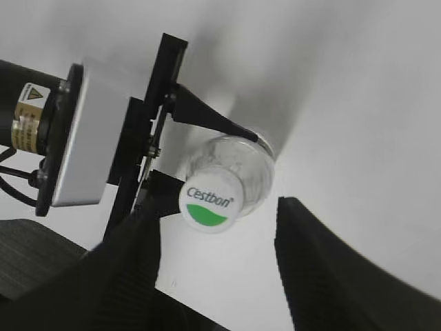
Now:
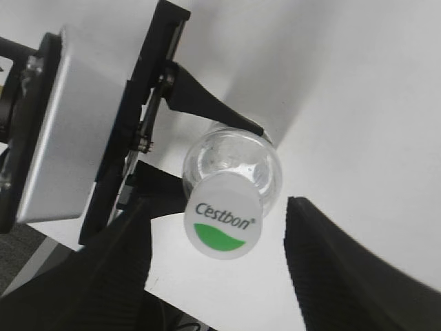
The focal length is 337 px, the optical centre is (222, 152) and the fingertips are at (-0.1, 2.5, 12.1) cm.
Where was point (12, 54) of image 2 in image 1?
[49, 84]
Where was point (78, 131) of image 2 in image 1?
[94, 131]
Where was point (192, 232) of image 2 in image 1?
[185, 210]
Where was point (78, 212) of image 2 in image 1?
[98, 198]
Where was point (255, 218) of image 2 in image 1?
[234, 198]
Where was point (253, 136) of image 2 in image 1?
[246, 141]
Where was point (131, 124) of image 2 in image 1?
[141, 133]
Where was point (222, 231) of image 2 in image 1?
[208, 210]
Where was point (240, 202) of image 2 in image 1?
[223, 187]
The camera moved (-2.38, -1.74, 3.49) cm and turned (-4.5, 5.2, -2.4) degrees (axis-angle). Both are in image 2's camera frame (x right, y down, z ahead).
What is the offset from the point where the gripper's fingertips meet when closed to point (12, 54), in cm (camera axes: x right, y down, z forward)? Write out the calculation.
Match in image 1: (49, 84)
Lens distortion: small
With the camera's turn undone = (49, 84) rotated by (4.5, -5.2, 2.4) degrees = (8, 43)
Disparity in y = 43 − 54 = -11 px
Pixels from centre = 43 − 152 = -109 px
Depth = (focal length × move down − pixels from centre × move ahead) ÷ disparity = (337 × (-1.74) − (-109) × 3.49) ÷ (-11) = (-586.38 − (-380.41)) ÷ (-11) = -205.97 ÷ (-11) = 18.7 cm
Right of the camera ≈ -11.5 cm
Down from the camera ≈ -5.4 cm
From the fingertips = (right, down, depth) − fingertips = (-11.5, -5.4, 18.7) − (-0.1, 2.5, 12.1) = (-11.4, -7.9, 6.6) cm
Between the fingers? no
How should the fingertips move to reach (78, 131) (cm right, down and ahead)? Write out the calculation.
Match in image 1: (94, 131)
Lens distortion: small
With the camera's turn undone = (94, 131) rotated by (4.5, -5.2, 2.4) degrees = (58, 97)
Disparity in y = 97 − 131 = -34 px
Pixels from centre = 97 − 152 = -55 px
Depth = (focal length × move down − pixels from centre × move ahead) ÷ disparity = (337 × (-1.74) − (-55) × 3.49) ÷ (-34) = (-586.38 − (-191.95)) ÷ (-34) = -394.43 ÷ (-34) = 11.6 cm
Right of the camera = (x − centre x) × depth ÷ focal length = (78 − 222) × 11.6 ÷ 337 = -5.0 cm
Down from the camera = (y − centre y) × depth ÷ focal length = (131 − 152) × 11.6 ÷ 337 = -0.7 cm
From the fingertips = (right, down, depth) − fingertips = (-5.0, -0.7, 11.6) − (-0.1, 2.5, 12.1) = (-4.9, -3.2, -0.5) cm
Between the fingers? no
